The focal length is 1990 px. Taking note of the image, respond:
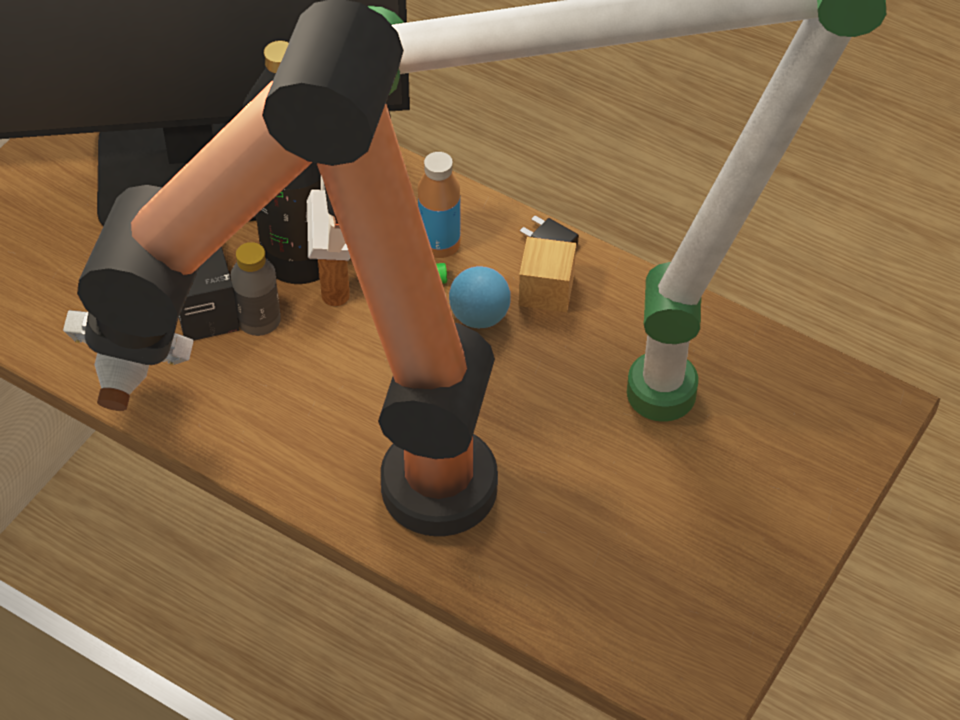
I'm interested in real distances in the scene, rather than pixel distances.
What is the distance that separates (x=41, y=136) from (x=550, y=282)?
650mm

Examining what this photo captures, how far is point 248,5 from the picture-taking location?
6.923 ft

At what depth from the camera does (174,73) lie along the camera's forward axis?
2.18 metres

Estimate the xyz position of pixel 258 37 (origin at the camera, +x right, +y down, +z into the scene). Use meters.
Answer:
(-0.240, -0.349, 2.148)

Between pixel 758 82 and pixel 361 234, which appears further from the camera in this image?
pixel 758 82

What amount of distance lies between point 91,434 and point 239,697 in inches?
20.14

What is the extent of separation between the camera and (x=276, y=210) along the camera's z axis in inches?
83.15

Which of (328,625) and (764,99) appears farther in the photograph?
(328,625)

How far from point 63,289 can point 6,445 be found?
66.7cm

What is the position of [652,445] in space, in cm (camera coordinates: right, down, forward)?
(18.0, 8.9, 207.4)

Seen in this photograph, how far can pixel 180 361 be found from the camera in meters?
1.95

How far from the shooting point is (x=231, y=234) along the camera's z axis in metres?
1.70

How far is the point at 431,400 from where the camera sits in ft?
6.04

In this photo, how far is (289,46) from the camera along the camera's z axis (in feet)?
5.24

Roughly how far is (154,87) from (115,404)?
42.4cm

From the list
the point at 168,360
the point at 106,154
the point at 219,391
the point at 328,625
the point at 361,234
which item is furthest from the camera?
the point at 328,625

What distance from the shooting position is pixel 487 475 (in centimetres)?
200.7
